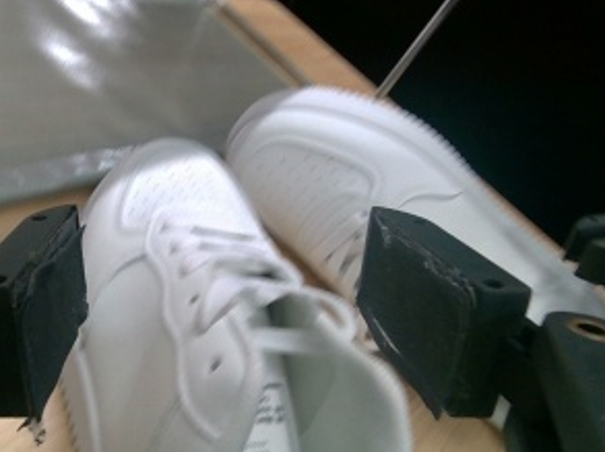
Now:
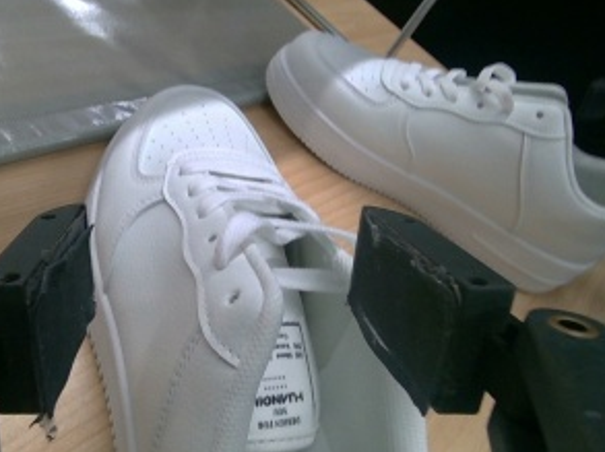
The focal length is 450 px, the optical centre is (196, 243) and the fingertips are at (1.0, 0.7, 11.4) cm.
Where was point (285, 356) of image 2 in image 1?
[267, 420]
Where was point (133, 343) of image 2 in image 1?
[108, 405]
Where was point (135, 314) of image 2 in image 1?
[111, 375]
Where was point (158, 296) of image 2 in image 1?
[136, 357]
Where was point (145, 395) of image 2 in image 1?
out of view
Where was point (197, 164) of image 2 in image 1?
[180, 219]
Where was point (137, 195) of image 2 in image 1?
[119, 249]
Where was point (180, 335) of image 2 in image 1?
[159, 401]
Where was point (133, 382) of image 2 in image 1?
[107, 447]
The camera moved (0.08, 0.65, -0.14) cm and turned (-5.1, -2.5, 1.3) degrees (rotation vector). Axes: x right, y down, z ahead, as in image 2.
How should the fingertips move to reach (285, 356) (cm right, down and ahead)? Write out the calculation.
Match in image 1: (267, 420)
Lens distortion: small
Without the rotation = (267, 420) rotated by (5.1, 2.5, -1.3) degrees = (288, 375)
Disparity in y = 375 − 356 = 19 px
Pixels from centre = 375 − 243 = 132 px
Depth = (focal length × move down − pixels from centre × move ahead) / disparity = (450 × 0.65 − 132 × (-0.14)) / 19 = (292.5 − (-18.48)) / 19 = 310.98 / 19 = 16.4 cm
Right of the camera = (x − centre x) × depth / focal length = (285 − 196) × 16.4 / 450 = 3.2 cm
Down from the camera = (y − centre y) × depth / focal length = (356 − 243) × 16.4 / 450 = 4.1 cm
From the fingertips = (right, down, depth) − fingertips = (3.2, 4.1, 16.4) − (1.0, 0.7, 11.4) = (2.2, 3.4, 5.0) cm
Between the fingers? no
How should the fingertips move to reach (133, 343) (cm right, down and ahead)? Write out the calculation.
Match in image 1: (108, 405)
Lens distortion: small
Without the rotation = (108, 405) rotated by (5.1, 2.5, -1.3) degrees = (133, 362)
Disparity in y = 362 − 343 = 19 px
Pixels from centre = 362 − 243 = 119 px
Depth = (focal length × move down − pixels from centre × move ahead) / disparity = (450 × 0.65 − 119 × (-0.14)) / 19 = (292.5 − (-16.66)) / 19 = 309.16 / 19 = 16.3 cm
Right of the camera = (x − centre x) × depth / focal length = (133 − 196) × 16.3 / 450 = -2.3 cm
Down from the camera = (y − centre y) × depth / focal length = (343 − 243) × 16.3 / 450 = 3.6 cm
From the fingertips = (right, down, depth) − fingertips = (-2.3, 3.6, 16.3) − (1.0, 0.7, 11.4) = (-3.3, 2.9, 4.9) cm
Between the fingers? no
